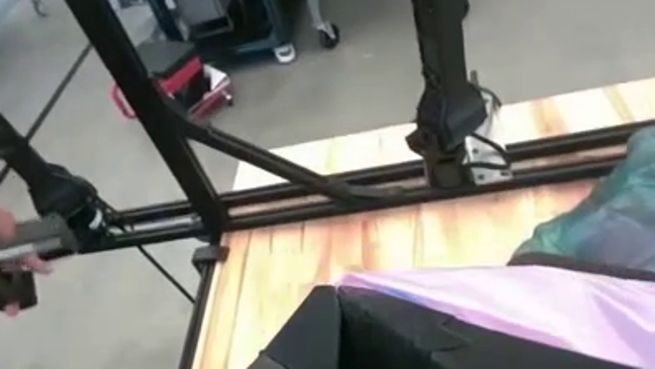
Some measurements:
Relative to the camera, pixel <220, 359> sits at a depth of 0.695 m.
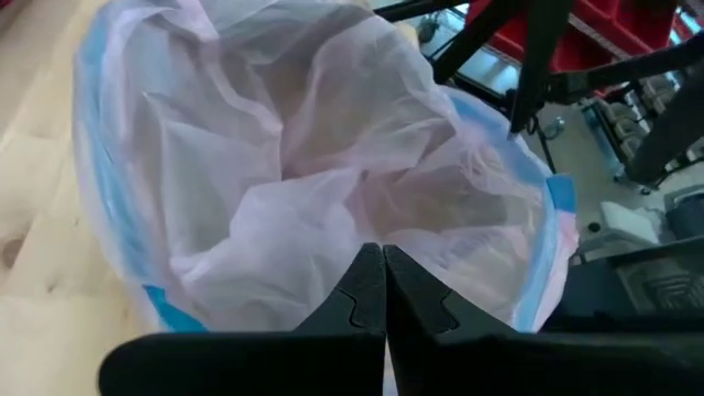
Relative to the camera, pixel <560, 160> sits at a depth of 2.503 m.
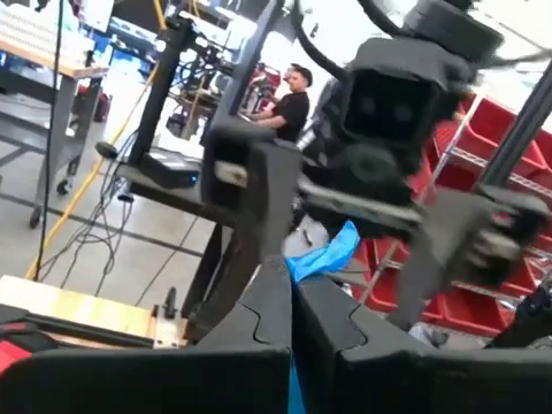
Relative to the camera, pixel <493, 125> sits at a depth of 2.075 m.
